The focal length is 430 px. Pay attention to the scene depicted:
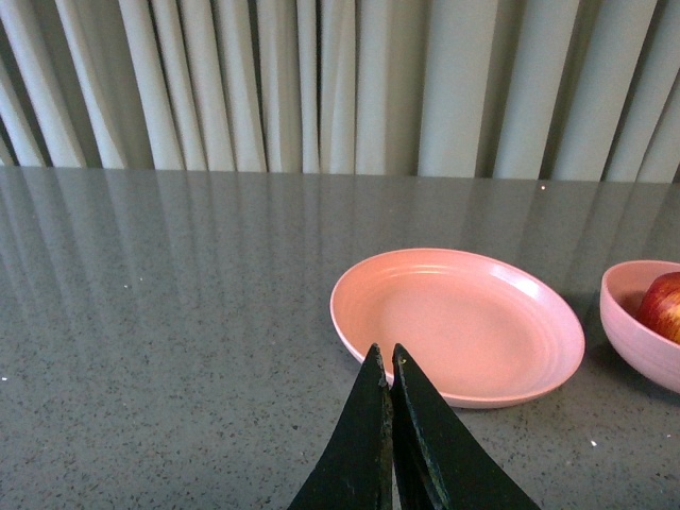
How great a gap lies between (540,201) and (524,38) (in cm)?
24.2

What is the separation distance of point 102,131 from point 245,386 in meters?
0.59

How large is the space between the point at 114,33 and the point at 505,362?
0.70 meters

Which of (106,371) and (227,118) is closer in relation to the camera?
(106,371)

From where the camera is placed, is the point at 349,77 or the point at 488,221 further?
the point at 349,77

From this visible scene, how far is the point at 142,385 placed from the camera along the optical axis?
0.994 feet

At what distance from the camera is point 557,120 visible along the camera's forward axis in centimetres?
69.4

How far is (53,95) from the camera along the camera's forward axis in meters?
0.67

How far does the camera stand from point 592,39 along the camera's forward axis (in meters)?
0.62

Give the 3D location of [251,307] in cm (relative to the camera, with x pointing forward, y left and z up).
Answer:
(38.8, 8.1, -4.2)

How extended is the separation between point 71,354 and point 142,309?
68 mm

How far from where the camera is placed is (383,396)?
0.08m

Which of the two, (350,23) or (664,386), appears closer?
(664,386)

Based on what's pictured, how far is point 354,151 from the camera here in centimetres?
70.7

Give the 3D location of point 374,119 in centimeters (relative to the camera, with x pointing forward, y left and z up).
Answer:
(67.3, -5.5, 22.5)

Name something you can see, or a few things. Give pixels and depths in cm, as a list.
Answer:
- plate (457,320): 36.7 cm
- bowl (638,330): 27.8 cm

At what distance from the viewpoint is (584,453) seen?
262 millimetres

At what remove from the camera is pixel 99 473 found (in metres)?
0.24
